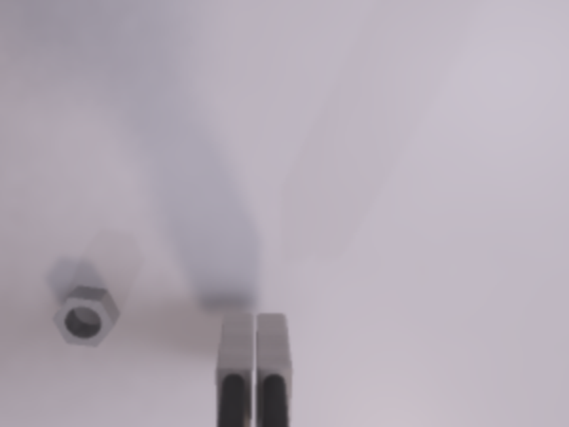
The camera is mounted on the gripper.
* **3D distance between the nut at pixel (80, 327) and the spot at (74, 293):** 0.4 in
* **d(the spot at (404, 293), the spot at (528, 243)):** 1.3 in
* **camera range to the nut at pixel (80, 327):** 5.0 in
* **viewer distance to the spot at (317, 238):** 5.0 in
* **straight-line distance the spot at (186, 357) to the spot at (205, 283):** 0.9 in
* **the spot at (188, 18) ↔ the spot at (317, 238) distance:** 2.3 in
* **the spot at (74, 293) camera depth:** 4.8 in
